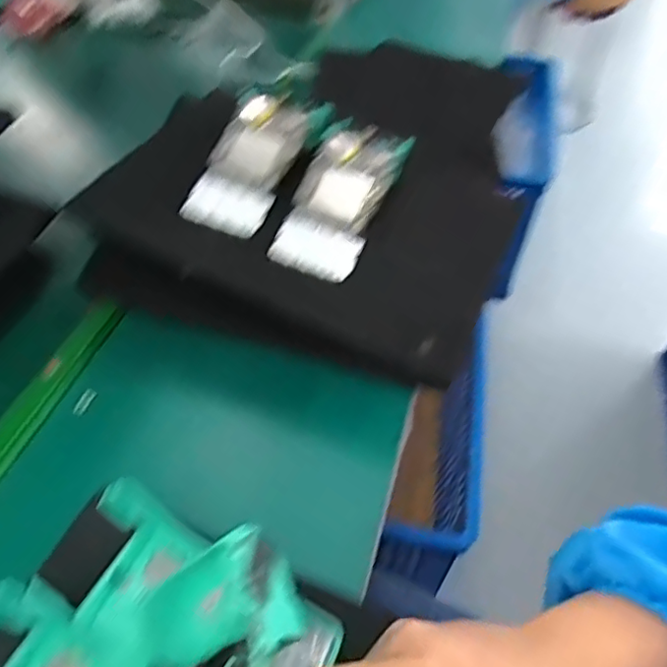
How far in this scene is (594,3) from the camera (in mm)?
1916

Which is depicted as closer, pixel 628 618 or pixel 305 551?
pixel 628 618

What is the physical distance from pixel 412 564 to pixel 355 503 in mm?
235

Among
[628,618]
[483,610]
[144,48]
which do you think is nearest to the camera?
[628,618]

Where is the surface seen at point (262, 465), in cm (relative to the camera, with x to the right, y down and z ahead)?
(-7.1, 13.3, 57.7)

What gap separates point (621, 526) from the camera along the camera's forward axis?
1.081ft

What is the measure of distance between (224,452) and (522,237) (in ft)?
3.646

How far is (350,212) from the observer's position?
0.486m

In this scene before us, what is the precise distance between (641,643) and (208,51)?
1.037 m

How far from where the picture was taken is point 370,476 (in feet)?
1.830

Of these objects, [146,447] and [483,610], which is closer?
[146,447]

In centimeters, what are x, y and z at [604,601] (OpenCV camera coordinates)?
(14.1, 13.9, 29.9)

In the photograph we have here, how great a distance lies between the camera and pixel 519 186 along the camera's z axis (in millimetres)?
1335

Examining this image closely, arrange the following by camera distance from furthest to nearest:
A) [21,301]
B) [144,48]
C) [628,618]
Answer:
[144,48], [21,301], [628,618]

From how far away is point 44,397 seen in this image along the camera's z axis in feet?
1.603

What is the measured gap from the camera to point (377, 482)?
1.829 ft

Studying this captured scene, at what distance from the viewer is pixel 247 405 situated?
0.571 m

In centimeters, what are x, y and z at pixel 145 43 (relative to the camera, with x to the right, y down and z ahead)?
(-33.1, -50.9, 101.1)

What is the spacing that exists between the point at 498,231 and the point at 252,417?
1.612ft

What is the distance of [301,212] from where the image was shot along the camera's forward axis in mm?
474

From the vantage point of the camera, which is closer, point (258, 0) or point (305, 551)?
point (305, 551)

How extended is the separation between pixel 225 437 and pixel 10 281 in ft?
0.831

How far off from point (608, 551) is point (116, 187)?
0.426 meters
